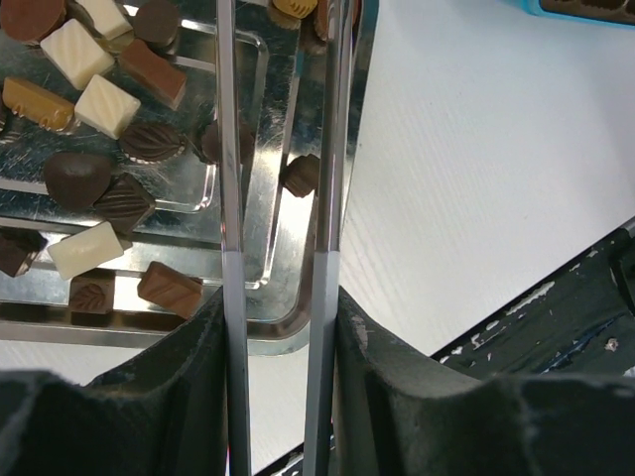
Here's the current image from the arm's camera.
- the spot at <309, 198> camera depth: 28.0 cm
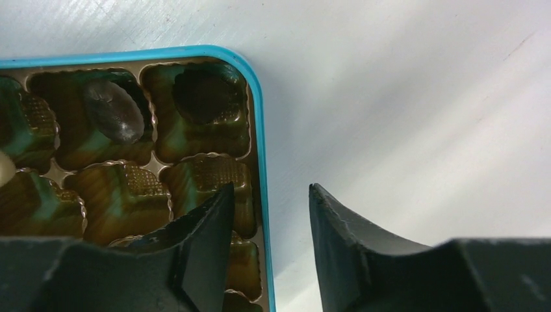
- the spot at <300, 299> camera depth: 22.9 cm
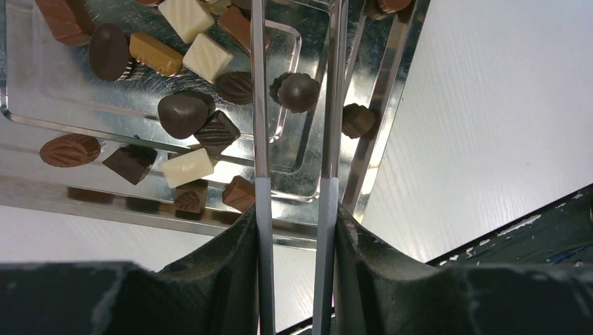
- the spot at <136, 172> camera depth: 21.3 cm
